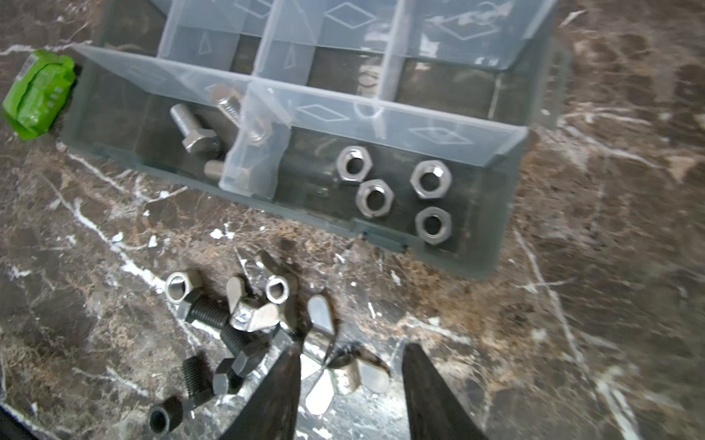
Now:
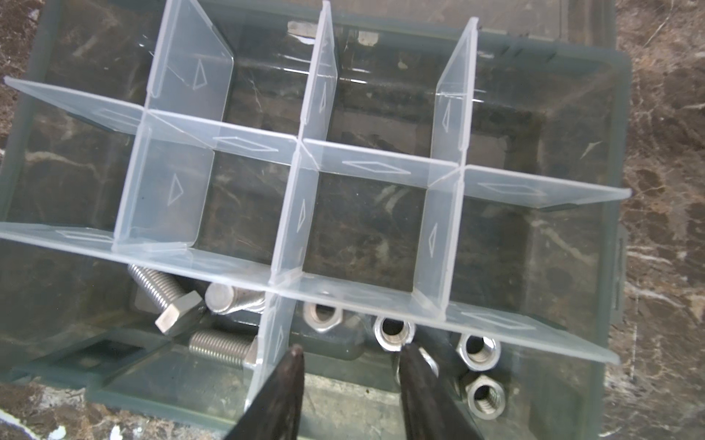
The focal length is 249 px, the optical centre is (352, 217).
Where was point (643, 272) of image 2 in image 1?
[616, 133]
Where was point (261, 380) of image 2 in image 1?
[241, 151]
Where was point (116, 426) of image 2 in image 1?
[154, 236]
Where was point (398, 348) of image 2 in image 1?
[360, 179]
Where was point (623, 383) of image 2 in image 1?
[582, 237]
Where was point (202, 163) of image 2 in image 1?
[228, 38]
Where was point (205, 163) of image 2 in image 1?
[230, 40]
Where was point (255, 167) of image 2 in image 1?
hidden
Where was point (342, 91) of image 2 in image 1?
out of view
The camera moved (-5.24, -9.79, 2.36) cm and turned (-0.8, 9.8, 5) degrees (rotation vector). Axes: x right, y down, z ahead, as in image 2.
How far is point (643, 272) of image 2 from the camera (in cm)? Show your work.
Match in image 1: (616, 133)
Lens distortion: small
Corrected for the turn = (616, 133) rotated by (0.8, -9.8, -5) degrees = (533, 123)
Shift in y = 123 - 272 = -149 px
Pixels from centre = 123 - 217 = -94 px
Depth = (focal length * move down - pixels from centre * move ahead) / shift = (249 * (-9.79) - (-94) * 2.36) / (-149) = (-2437.71 - (-221.84)) / (-149) = -2215.87 / (-149) = 14.9 cm
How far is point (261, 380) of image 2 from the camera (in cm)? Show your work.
Match in image 1: (241, 151)
Lens distortion: small, but non-square pixels can throw off triangulation
Depth by eye ≈ 10.8 cm
